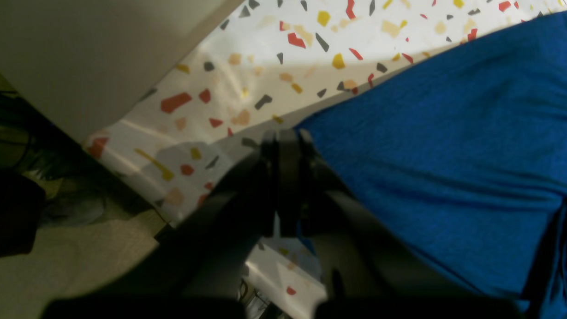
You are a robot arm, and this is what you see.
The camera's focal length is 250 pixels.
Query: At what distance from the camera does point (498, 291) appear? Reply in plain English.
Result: From the viewpoint of this photo, point (498, 291) is 24.7 centimetres away.
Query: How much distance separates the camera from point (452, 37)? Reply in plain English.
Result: The camera sees point (452, 37) at a depth of 23.8 centimetres.
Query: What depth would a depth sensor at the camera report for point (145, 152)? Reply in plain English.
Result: The depth of point (145, 152) is 16.6 centimetres.
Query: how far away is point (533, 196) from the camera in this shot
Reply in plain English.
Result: From where the picture was taken, point (533, 196) is about 25.2 centimetres away.
